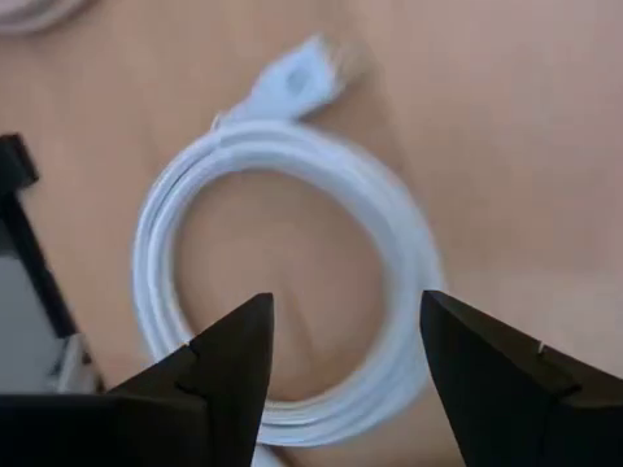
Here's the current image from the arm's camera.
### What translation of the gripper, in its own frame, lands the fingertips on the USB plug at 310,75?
Left 0.9 centimeters / up 5.7 centimeters / forward 5.9 centimeters.

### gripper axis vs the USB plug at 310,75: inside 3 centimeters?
No.

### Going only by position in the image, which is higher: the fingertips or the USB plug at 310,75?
The USB plug at 310,75.

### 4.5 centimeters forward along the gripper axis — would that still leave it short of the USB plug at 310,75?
Yes.

